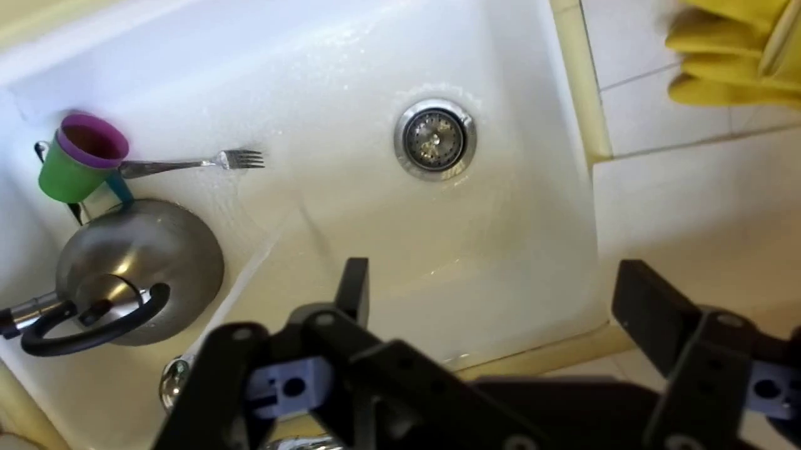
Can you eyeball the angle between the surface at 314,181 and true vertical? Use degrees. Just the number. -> 88
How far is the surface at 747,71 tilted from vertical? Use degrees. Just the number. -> 64
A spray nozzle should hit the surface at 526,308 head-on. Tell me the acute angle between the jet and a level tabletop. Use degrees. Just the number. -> 6
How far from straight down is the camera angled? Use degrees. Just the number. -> 20
